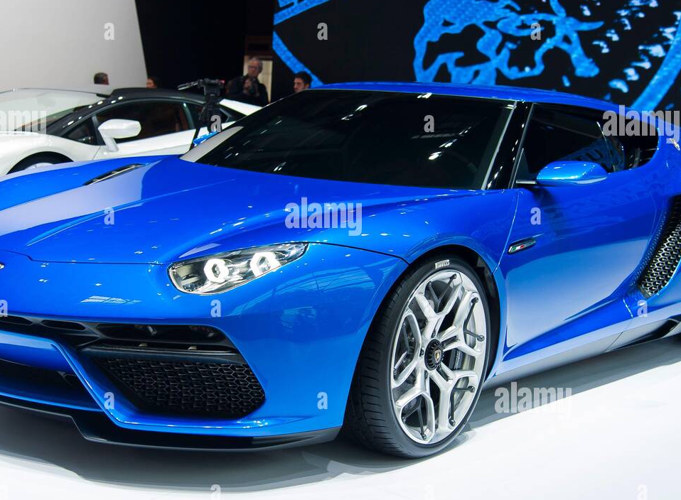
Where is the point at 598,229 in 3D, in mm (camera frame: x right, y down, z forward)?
(937, -73, 3494)

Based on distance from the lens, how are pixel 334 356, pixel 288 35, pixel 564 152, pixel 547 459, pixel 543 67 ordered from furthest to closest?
pixel 288 35 → pixel 543 67 → pixel 564 152 → pixel 547 459 → pixel 334 356

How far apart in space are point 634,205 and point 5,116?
463cm

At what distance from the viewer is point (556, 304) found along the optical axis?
3.37 metres

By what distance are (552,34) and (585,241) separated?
687cm

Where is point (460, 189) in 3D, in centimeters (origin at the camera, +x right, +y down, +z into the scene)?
(39, -20, 316)

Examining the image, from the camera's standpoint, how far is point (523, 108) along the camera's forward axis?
3.53m

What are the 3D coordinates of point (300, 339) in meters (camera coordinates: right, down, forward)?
(-0.11, 0.24, 2.54)

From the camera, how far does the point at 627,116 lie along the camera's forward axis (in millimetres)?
4101

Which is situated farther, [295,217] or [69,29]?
[69,29]

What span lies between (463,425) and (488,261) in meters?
0.55

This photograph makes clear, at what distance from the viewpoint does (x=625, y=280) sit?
3.72m

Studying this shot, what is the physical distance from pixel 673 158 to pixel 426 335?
1787mm

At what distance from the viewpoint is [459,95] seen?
360cm

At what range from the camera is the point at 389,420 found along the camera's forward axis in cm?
280

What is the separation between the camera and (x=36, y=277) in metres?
2.58

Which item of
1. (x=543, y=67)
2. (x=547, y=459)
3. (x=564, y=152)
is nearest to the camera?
(x=547, y=459)

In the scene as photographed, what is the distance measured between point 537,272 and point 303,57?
927 centimetres

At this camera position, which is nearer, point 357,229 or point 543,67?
point 357,229

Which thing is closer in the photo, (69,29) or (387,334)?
(387,334)

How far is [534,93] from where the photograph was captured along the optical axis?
149 inches

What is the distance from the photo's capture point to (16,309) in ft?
8.31

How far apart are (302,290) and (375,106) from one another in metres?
1.30
